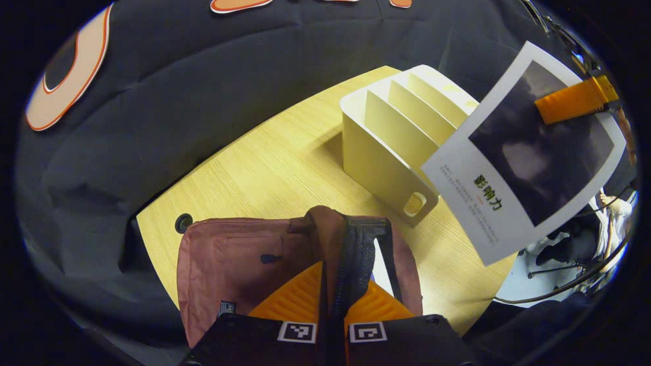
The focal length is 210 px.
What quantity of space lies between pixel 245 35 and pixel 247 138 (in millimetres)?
314

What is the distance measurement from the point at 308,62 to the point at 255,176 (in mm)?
343

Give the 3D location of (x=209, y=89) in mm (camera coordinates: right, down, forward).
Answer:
(-217, -200, 311)

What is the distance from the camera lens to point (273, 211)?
0.409m

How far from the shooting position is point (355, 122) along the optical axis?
311 millimetres

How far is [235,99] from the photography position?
384mm

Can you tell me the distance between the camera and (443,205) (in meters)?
0.409

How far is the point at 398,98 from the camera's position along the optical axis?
1.301 ft

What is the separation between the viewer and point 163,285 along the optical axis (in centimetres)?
30.3

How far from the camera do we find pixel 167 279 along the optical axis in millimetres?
313

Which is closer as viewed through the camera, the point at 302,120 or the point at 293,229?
the point at 293,229

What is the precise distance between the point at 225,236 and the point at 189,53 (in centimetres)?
34.8

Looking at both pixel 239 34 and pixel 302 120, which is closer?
pixel 239 34

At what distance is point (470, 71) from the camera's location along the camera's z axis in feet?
2.313

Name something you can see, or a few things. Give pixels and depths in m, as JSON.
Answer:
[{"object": "cream bookshelf", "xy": [398, 134], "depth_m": 0.369}, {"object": "wooden table", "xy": [273, 160], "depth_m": 0.481}, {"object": "maroon schoolbag", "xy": [234, 258], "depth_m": 0.272}]

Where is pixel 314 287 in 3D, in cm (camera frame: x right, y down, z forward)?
(-0.7, 6.9, 10.7)

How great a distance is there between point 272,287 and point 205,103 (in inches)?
15.30

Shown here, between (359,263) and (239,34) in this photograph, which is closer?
(359,263)
